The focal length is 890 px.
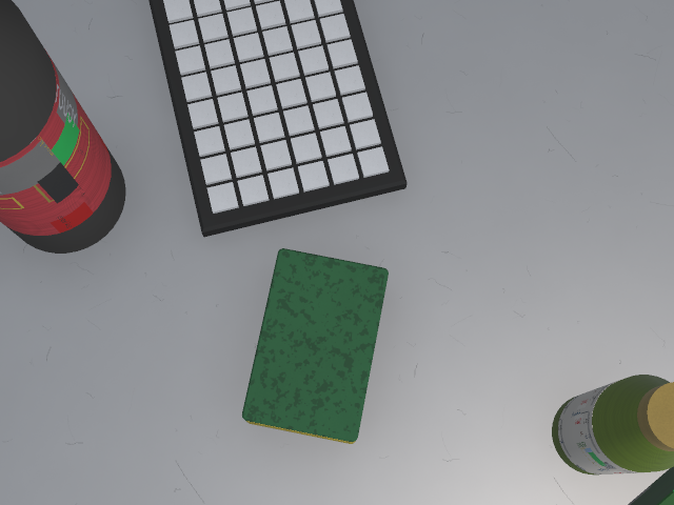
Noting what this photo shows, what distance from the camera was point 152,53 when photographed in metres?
0.58

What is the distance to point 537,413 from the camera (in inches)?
20.73

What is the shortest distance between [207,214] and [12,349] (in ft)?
0.47

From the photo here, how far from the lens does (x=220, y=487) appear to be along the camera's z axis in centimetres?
51.3

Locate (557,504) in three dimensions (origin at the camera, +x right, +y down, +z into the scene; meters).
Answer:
(0.128, 0.146, 0.513)

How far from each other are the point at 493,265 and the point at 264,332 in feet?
0.49

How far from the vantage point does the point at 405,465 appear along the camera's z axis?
51.8 cm

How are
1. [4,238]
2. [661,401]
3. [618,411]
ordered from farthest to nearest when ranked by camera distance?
[4,238], [618,411], [661,401]

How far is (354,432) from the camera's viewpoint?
0.49 metres

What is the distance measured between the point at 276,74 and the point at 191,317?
162mm

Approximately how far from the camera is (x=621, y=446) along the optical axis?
421 mm

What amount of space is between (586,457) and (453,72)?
25.9 centimetres

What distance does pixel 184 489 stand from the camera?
0.51m

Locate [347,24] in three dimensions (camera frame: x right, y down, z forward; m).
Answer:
(0.006, -0.147, 0.572)

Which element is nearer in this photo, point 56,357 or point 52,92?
point 52,92

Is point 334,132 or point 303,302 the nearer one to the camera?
point 303,302

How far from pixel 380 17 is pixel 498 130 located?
11.1 centimetres

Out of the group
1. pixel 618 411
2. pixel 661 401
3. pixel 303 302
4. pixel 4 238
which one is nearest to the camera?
pixel 661 401

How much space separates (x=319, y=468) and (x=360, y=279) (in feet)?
0.37

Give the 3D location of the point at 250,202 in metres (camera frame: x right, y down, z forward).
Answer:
(-0.053, -0.030, 0.540)

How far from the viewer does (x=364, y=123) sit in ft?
1.82

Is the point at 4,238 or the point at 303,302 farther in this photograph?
the point at 4,238

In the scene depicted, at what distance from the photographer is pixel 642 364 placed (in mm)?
535
